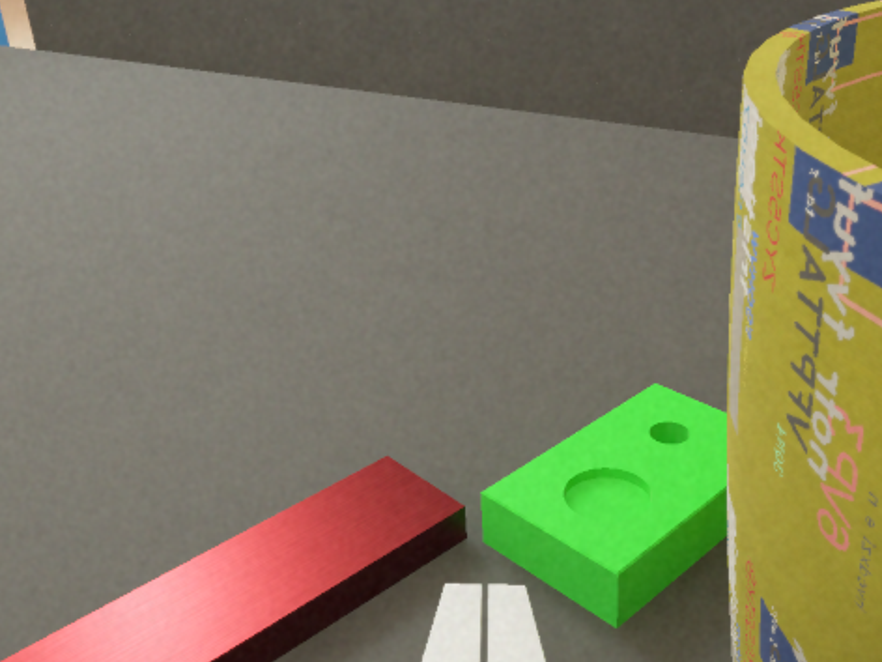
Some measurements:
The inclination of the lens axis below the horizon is 27°.
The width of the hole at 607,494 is 22 millimetres.
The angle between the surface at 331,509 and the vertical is 90°.
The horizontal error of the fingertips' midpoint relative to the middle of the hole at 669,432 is 116 millimetres.
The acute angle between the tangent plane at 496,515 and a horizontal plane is 89°.
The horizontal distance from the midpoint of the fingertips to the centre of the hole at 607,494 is 84 millimetres.
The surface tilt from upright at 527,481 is 90°.
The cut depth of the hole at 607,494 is 3 millimetres.
